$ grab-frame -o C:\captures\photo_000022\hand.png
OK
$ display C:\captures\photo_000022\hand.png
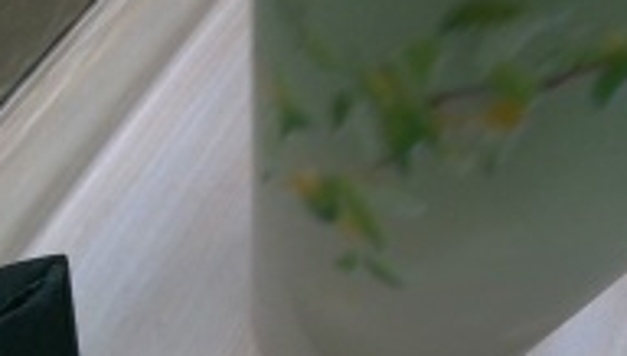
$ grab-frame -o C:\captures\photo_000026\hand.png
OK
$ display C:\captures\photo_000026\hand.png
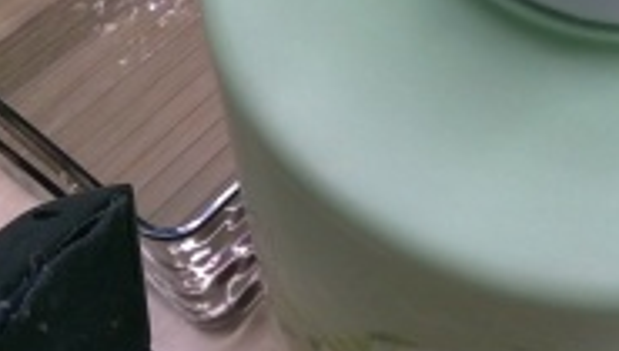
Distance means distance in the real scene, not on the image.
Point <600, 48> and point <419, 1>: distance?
18 millimetres

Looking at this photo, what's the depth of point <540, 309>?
62 millimetres

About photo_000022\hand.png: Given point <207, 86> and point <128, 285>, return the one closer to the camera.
point <128, 285>

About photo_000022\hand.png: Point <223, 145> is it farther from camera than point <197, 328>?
yes

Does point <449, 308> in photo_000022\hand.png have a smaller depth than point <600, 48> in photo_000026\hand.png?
no

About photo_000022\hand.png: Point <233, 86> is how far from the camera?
252 millimetres

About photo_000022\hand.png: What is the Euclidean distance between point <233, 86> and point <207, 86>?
9 millimetres

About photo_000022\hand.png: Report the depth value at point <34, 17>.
237 millimetres

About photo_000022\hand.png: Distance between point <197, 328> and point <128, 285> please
25 millimetres

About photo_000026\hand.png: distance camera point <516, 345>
72 millimetres

